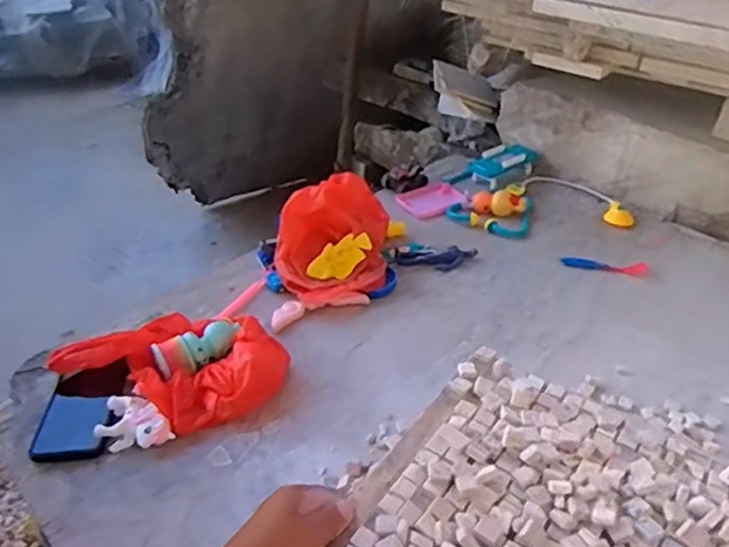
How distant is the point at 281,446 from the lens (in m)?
0.736

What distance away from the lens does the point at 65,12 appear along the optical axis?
2.427 m

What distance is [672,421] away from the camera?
0.740 m

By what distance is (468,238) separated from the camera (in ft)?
3.629

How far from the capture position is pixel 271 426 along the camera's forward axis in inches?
30.01

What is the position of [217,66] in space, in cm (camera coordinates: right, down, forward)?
(-33.1, -46.7, 148.1)

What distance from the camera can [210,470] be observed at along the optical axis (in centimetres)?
70.7

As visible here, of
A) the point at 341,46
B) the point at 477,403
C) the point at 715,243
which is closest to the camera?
the point at 477,403

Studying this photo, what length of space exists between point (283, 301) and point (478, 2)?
60.0 cm

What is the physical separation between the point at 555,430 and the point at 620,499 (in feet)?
0.233

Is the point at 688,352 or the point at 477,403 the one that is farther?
the point at 688,352

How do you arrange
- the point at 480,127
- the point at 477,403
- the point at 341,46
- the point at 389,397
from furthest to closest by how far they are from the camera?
the point at 341,46, the point at 480,127, the point at 389,397, the point at 477,403

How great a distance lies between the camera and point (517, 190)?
3.993 feet

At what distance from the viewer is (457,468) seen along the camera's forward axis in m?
0.495

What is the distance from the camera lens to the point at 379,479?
0.491 m

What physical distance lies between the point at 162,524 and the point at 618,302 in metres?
0.663

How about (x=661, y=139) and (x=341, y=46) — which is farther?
(x=341, y=46)

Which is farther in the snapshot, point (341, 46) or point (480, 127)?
point (341, 46)

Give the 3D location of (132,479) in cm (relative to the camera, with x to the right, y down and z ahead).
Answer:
(-24.5, 21.7, 69.1)

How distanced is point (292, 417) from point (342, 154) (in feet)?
3.319

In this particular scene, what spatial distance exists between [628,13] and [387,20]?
0.885 metres

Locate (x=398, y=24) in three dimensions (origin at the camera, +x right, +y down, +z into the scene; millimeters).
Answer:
(87, -642, 1698)

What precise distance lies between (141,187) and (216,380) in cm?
146.5
